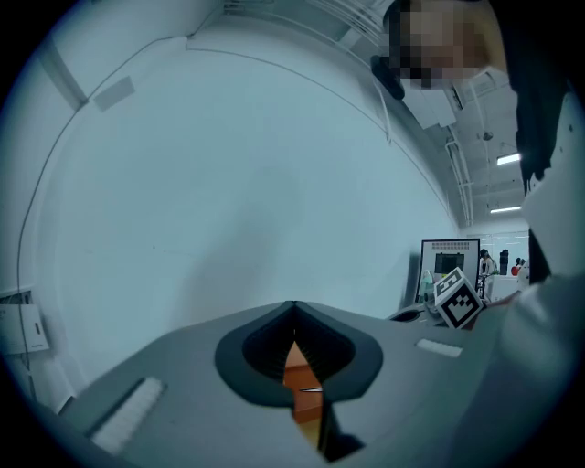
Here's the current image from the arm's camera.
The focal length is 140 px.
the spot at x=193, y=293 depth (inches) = 14.0
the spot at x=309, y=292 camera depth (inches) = 20.0
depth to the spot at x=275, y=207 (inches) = 19.0
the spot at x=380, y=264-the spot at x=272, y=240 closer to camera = spot at x=272, y=240
